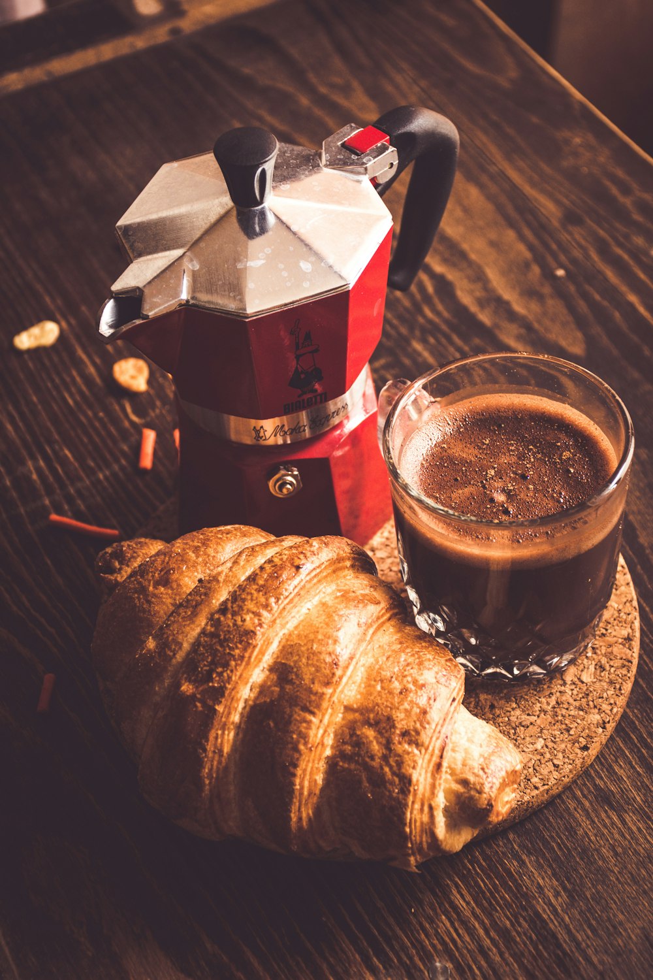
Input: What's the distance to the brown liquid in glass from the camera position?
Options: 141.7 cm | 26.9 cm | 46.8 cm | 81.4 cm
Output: 46.8 cm
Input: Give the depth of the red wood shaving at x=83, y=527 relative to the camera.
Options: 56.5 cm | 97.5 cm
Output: 56.5 cm
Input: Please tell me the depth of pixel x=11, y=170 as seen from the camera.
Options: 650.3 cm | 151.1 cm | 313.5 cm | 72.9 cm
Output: 72.9 cm
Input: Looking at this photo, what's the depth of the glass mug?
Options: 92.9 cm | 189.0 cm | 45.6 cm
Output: 45.6 cm
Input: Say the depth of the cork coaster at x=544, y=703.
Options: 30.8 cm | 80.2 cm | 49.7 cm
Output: 49.7 cm
